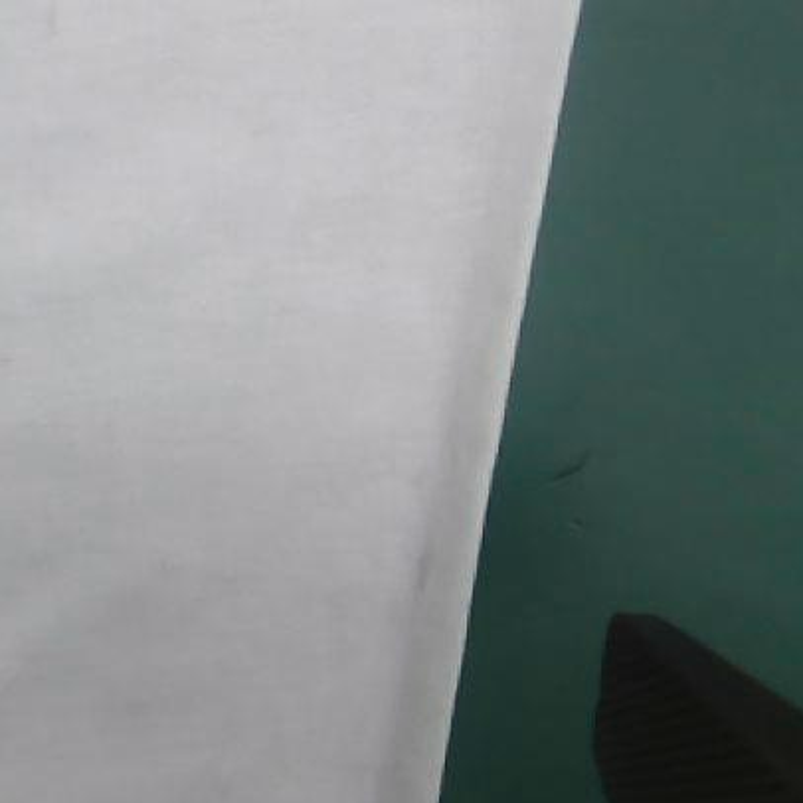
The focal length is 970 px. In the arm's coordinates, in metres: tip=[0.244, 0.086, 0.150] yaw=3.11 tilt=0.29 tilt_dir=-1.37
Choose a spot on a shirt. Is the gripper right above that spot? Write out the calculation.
Shirt: at (74, 396)
Going straight down, the gripper lands at: (297, 562)
Offset right in the image ≈ -0.045 m
Offset up in the image ≈ 0.033 m
Image right, in the arm's axes = (cos(yaw), sin(yaw)) = (cos(3.11), sin(3.11)) = (-1.000, 0.032)
Image up, in the arm's axes = (-sin(yaw), cos(yaw)) = (-0.032, -1.000)
Move = offset right × image right + offset up × image up = -0.045 × (-1.000, 0.032) + 0.033 × (-0.032, -1.000) = (0.044, -0.034) m
New position = tip + move = (0.244, 0.086) + (0.044, -0.034) = (0.288, 0.052) m
Distance to move = √(0.044² + (-0.034)²) = 0.056 m
Lined up (within 0.02 m)? 0.056 ≥ 0.02, so no
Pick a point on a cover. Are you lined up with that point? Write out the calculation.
Cover: at (111, 436)
Going straight down, the gripper lands at: (297, 562)
Offset right in the image ≈ -0.038 m
Offset up in the image ≈ 0.025 m
Image right, in the arm's axes = (cos(yaw), sin(yaw)) = (cos(3.11), sin(3.11)) = (-1.000, 0.032)
Image up, in the arm's axes = (-sin(yaw), cos(yaw)) = (-0.032, -1.000)
Move = offset right × image right + offset up × image up = -0.038 × (-1.000, 0.032) + 0.025 × (-0.032, -1.000) = (0.037, -0.026) m
New position = tip + move = (0.244, 0.086) + (0.037, -0.026) = (0.281, 0.060) m
Distance to move = √(0.037² + (-0.026)²) = 0.045 m
Lined up (within 0.02 m)? 0.045 ≥ 0.02, so no
